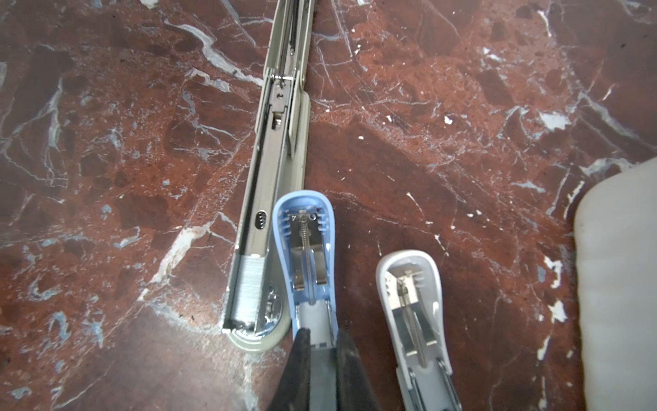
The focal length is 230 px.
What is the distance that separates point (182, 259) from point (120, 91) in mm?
129

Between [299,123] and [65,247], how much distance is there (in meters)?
0.158

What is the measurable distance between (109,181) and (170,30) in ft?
0.400

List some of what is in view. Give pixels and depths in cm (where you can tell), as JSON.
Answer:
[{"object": "white tray", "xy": [622, 284]}, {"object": "opened blue stapler", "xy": [305, 241], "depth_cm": 11.3}, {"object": "opened grey stapler", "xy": [409, 295], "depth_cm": 11.1}]

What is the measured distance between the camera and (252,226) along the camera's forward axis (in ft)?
0.378

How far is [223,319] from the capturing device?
0.098m

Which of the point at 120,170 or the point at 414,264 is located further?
the point at 120,170

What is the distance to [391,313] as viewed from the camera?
0.344 feet

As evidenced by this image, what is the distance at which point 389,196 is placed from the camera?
0.492ft

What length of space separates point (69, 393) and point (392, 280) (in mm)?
173

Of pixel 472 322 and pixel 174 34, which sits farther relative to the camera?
pixel 174 34

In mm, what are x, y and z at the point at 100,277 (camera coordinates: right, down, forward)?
(-127, 38, 134)

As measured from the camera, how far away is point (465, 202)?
0.492 ft

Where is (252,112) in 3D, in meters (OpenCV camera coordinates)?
(-0.049, -0.063, 0.165)

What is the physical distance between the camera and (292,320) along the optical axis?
0.127m

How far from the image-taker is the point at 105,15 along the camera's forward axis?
0.187m

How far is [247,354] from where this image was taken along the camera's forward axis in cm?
12.5

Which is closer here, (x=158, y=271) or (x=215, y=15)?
(x=158, y=271)
